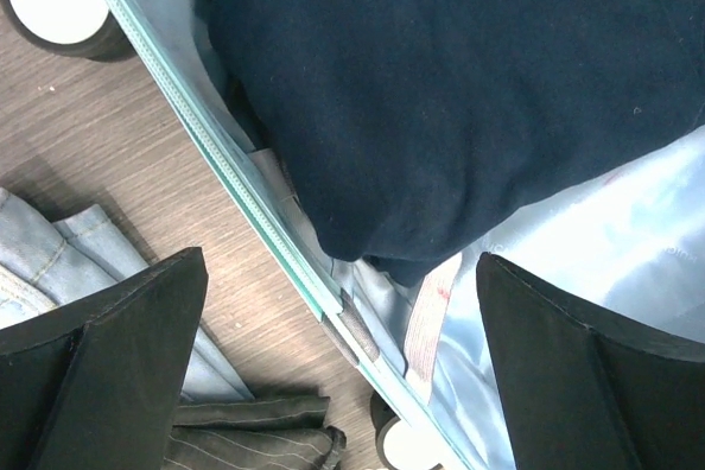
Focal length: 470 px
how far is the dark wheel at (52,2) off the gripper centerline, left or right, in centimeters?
12.9 centimeters left
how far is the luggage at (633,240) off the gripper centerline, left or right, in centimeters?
21.1 centimeters right
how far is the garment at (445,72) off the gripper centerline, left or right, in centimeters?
4.5 centimeters right
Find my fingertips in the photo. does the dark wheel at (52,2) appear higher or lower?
higher
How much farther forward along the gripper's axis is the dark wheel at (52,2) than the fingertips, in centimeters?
11.6 centimeters
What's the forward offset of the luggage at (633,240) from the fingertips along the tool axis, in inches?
4.5 inches
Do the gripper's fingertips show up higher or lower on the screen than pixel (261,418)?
higher
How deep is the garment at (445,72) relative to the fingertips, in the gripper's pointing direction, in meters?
0.094 meters
